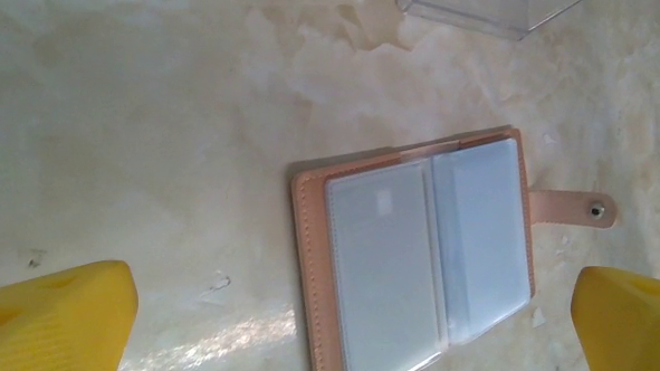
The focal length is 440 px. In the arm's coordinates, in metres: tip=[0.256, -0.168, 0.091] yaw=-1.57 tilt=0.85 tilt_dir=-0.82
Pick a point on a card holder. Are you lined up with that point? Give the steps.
Card holder: at (415, 235)
Where the gripper would land, going straight down: (212, 238)
Offset right in the picture ≈ 0.092 m
Offset up in the picture ≈ -0.007 m
Picture right, in the arm's axes = (cos(yaw), sin(yaw)) = (cos(-1.57), sin(-1.57)) = (0.001, -1.000)
Picture up, in the arm's axes = (-sin(yaw), cos(yaw)) = (1.000, 0.001)
Move = offset right × picture right + offset up × picture up = 0.092 × (0.001, -1.000) + (-0.007) × (1.000, 0.001) = (-0.007, -0.092) m
New position = tip + move = (0.256, -0.168) + (-0.007, -0.092) = (0.249, -0.260) m
Distance to move = √((-0.007)² + (-0.092)²) = 0.092 m
Lined up (within 0.02 m)? 0.092 ≥ 0.02, so no
